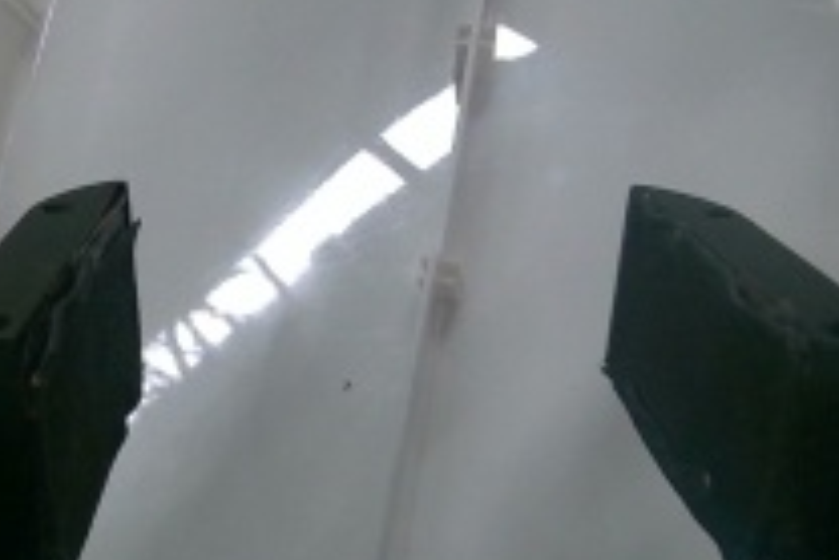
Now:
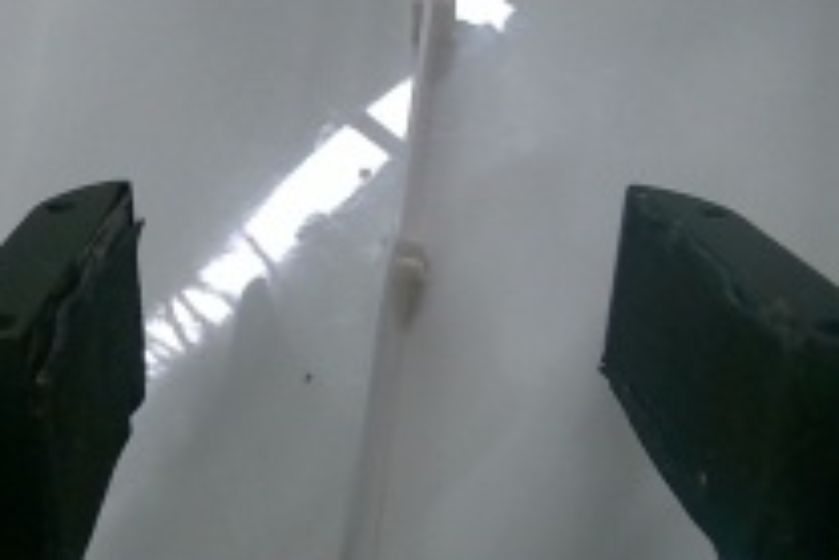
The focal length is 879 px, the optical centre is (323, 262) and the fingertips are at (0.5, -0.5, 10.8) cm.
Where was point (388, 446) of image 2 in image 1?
[419, 452]
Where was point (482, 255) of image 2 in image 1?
[513, 276]
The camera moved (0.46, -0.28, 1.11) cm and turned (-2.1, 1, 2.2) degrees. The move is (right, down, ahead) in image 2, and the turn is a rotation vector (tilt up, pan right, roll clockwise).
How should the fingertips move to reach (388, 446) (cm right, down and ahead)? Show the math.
Match in image 1: (419, 452)
Lens distortion: small
Corrected for the turn = (419, 452) rotated by (2.1, -1, -2.2) degrees = (409, 415)
Shift in y = 415 - 446 = -31 px
Pixels from centre = 415 - 262 = 153 px
Depth = (focal length × move down - pixels from centre × move ahead) / shift = (879 × (-0.28) - 153 × 1.11) / (-31) = (-246.12 - 169.83) / (-31) = -415.95 / (-31) = 13.4 cm
Right of the camera = (x - centre x) × depth / focal length = (388 - 323) × 13.4 / 879 = 1.0 cm
Down from the camera = (y - centre y) × depth / focal length = (446 - 262) × 13.4 / 879 = 2.8 cm
Offset = (right, down, depth) - fingertips = (1.0, 2.8, 13.4) - (0.5, -0.5, 10.8) = (0.5, 3.3, 2.6) cm
Between the fingers? no
